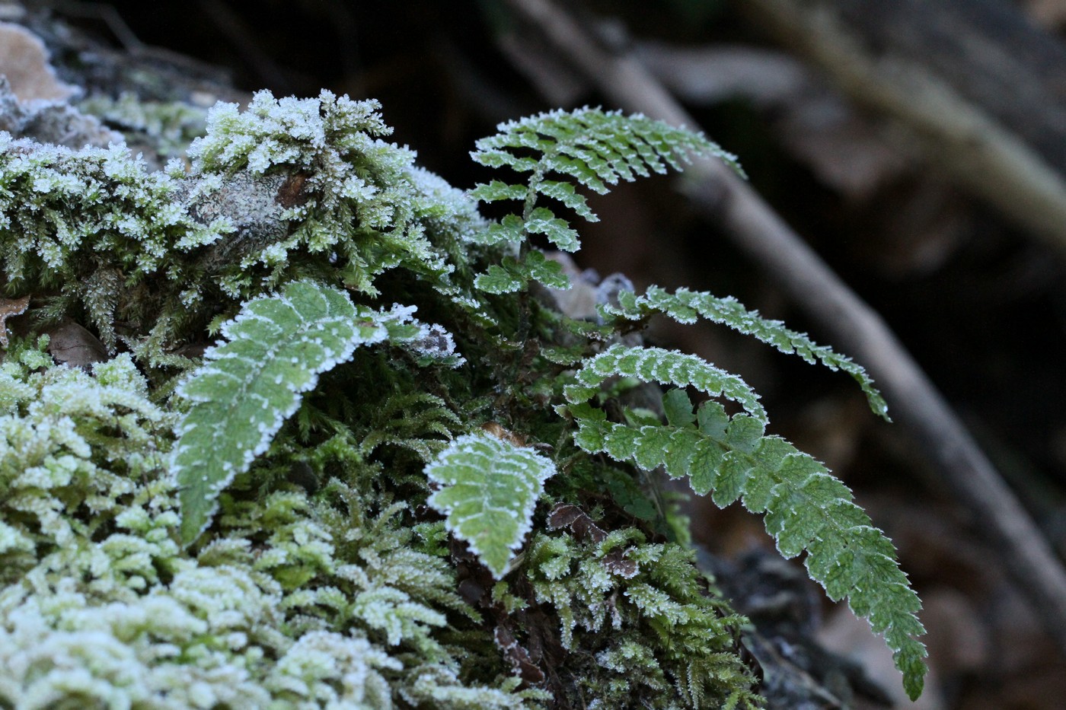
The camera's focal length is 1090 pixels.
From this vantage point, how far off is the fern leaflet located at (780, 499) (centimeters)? 20.4 centimeters
